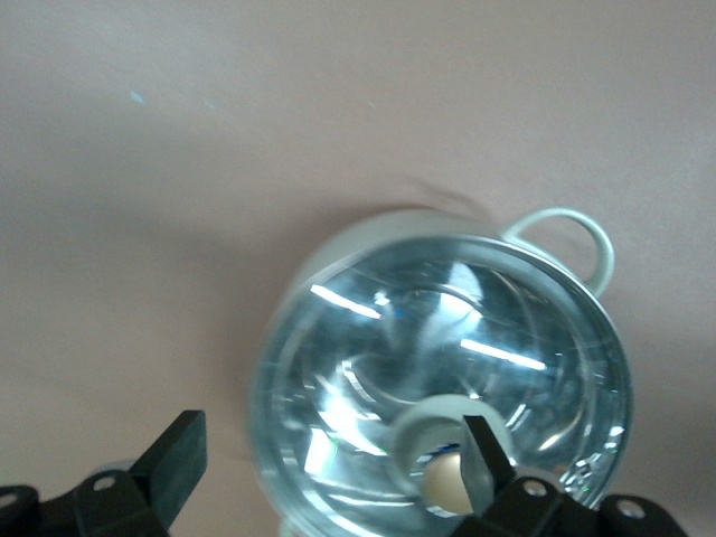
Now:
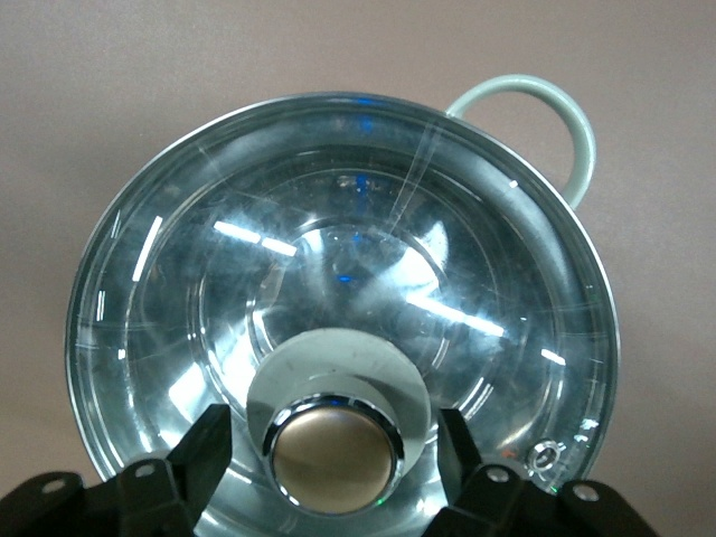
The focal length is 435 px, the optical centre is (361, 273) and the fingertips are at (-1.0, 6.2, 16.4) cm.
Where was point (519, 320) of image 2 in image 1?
[554, 356]
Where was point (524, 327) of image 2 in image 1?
[558, 362]
